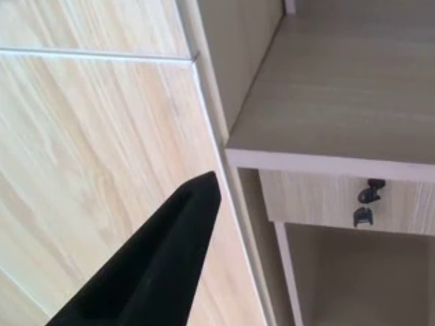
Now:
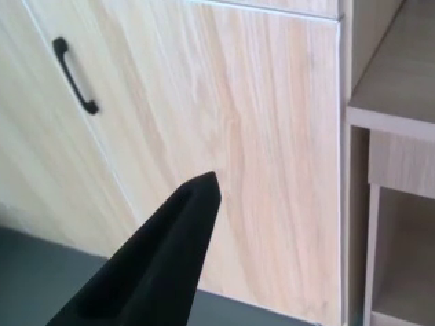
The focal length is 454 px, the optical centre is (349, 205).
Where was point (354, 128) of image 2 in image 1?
[241, 170]
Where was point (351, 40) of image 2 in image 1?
[214, 78]
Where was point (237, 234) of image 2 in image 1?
hidden
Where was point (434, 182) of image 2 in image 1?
[336, 212]
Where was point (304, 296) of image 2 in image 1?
out of view
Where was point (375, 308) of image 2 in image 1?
out of view
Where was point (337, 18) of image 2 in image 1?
[191, 58]
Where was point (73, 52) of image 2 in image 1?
out of view
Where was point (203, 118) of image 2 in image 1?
[68, 179]
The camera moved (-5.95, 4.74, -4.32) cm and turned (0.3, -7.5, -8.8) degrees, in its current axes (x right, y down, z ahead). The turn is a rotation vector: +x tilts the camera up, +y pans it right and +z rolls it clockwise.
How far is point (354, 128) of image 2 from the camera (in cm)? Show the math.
In image 1: (241, 170)
Lens distortion: small
Corrected for the turn = (241, 170) rotated by (-0.3, 7.5, 8.8) degrees = (308, 162)
Disparity in x = 308 - 354 = -46 px
Pixels from centre = 308 - 349 = -41 px
Depth = (focal length · move right - pixels from centre · move ahead) / disparity = (454 · (-5.95) - (-41) · (-4.32)) / (-46) = (-2701.3 - 177.12) / (-46) = -2878.42 / (-46) = 62.6 cm
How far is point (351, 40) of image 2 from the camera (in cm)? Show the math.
In image 1: (214, 78)
Lens distortion: small
Corrected for the turn = (214, 78) rotated by (-0.3, 7.5, 8.8) degrees = (297, 70)
Disparity in x = 297 - 351 = -54 px
Pixels from centre = 297 - 349 = -52 px
Depth = (focal length · move right - pixels from centre · move ahead) / disparity = (454 · (-5.95) - (-52) · (-4.32)) / (-54) = (-2701.3 - 224.64) / (-54) = -2925.94 / (-54) = 54.2 cm
